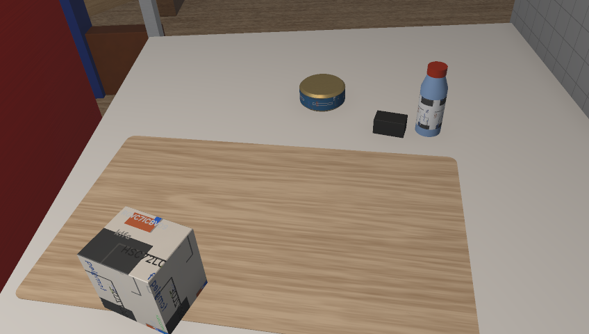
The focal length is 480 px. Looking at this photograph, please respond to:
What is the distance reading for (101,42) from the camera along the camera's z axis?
2.33m

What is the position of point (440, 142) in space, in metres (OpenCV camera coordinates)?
(0.240, -0.039, 0.783)

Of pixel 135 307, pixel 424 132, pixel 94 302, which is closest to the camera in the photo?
pixel 135 307

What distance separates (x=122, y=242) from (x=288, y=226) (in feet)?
0.74

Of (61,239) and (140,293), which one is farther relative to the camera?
(61,239)

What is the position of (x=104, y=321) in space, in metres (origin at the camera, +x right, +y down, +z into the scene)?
(-0.222, 0.180, 0.556)

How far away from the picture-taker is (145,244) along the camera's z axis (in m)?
0.51

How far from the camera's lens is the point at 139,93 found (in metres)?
0.95

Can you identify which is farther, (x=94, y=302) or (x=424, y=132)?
(x=424, y=132)

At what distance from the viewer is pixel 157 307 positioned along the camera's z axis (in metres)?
0.50

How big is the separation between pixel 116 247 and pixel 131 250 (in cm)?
1.8

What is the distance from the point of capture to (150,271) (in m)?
0.48

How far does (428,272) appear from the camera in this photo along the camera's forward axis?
58.5cm

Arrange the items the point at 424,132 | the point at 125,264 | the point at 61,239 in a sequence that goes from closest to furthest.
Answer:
1. the point at 125,264
2. the point at 61,239
3. the point at 424,132

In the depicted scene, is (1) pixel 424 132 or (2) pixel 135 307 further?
(1) pixel 424 132

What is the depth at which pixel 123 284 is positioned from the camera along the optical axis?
0.50 meters

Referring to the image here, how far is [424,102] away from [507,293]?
1.067 feet

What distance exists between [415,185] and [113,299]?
43.6 cm

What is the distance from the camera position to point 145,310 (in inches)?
20.44

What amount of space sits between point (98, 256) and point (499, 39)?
0.94 meters

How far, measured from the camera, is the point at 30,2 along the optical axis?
3.298 feet

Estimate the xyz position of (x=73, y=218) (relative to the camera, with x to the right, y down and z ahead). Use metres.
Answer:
(-0.318, 0.075, 0.687)

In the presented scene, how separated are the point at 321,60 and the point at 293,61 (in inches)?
2.41
